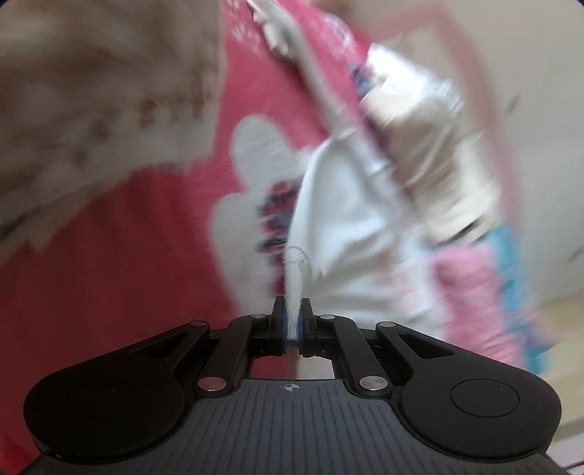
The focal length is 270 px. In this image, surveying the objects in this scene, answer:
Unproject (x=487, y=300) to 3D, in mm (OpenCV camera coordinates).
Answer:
(477, 146, 536)

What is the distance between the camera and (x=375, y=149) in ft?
1.881

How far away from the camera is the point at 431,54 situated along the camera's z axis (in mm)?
993

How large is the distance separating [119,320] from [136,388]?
0.087 m

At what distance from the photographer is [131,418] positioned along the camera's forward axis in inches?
1.65

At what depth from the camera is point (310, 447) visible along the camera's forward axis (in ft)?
0.134

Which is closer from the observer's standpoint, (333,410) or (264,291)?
(333,410)

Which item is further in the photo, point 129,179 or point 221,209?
point 221,209

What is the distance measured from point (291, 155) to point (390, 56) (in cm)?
55.8

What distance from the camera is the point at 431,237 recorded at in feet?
2.113

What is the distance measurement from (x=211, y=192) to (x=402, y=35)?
140.4 cm

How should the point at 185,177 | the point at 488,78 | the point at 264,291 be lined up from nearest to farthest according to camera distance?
the point at 185,177 < the point at 264,291 < the point at 488,78

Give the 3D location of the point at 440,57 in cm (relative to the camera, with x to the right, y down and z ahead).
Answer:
(73.1, -90.7, 98.1)

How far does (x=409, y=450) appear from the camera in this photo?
0.037m

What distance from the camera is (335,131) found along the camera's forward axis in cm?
36.8

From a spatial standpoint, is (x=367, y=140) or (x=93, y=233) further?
(x=367, y=140)

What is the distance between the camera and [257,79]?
0.264 m

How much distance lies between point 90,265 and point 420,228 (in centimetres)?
68.9

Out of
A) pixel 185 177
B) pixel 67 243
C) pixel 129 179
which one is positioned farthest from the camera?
pixel 185 177

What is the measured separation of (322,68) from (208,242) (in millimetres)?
440

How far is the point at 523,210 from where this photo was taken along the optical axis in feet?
3.943

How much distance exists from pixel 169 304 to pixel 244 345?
89mm

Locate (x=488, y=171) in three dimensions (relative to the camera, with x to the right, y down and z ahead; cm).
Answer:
(107.2, -37.9, 118.3)
